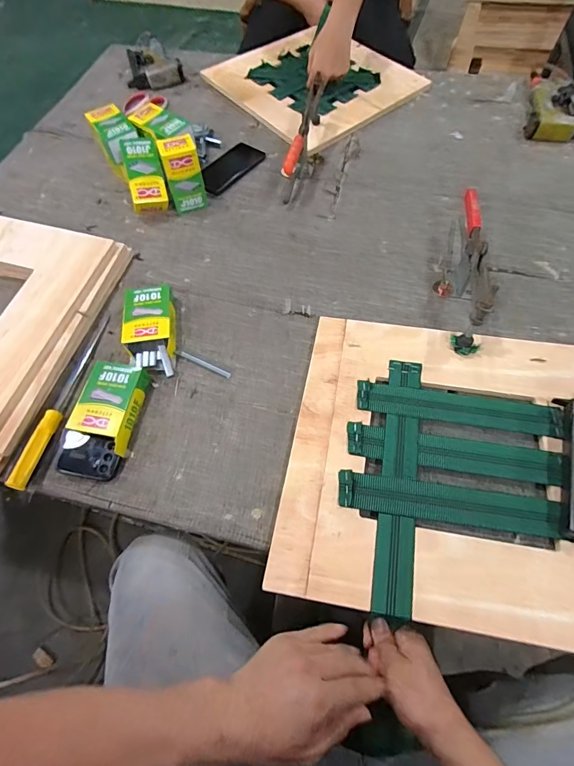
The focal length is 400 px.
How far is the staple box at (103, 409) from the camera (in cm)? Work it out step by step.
Edge pixels: (148, 374), (114, 452)
True span parallel to the image plane ~ 12.2 cm
Span in the image = sqrt((148 - 114)**2 + (452 - 374)**2) = 85 px
Depth = focal length * true span / span in the image = 400 * 12.2 / 85 = 57.4 cm
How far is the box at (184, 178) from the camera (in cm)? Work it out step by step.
Edge pixels: (172, 136), (193, 211)
True span parallel to the image plane ~ 14.9 cm
Span in the image = sqrt((193 - 172)**2 + (211 - 136)**2) = 78 px
Depth = focal length * true span / span in the image = 400 * 14.9 / 78 = 76.4 cm
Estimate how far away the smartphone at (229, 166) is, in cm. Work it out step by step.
Edge pixels: (208, 195), (263, 151)
True span parallel to the image plane ~ 15.1 cm
Span in the image = sqrt((263 - 208)**2 + (195 - 151)**2) = 70 px
Depth = focal length * true span / span in the image = 400 * 15.1 / 70 = 86.3 cm
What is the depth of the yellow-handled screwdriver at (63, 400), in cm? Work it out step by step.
Edge pixels: (107, 315), (12, 489)
True span parallel to the image plane ~ 29.4 cm
Span in the image = sqrt((107 - 12)**2 + (489 - 315)**2) = 198 px
Depth = focal length * true span / span in the image = 400 * 29.4 / 198 = 59.4 cm
